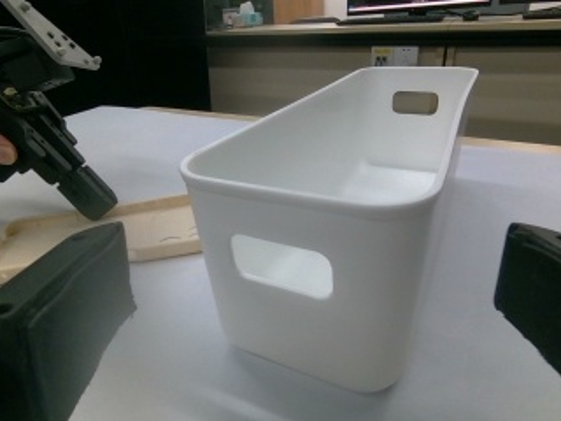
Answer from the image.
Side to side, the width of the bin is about 8.9 cm.
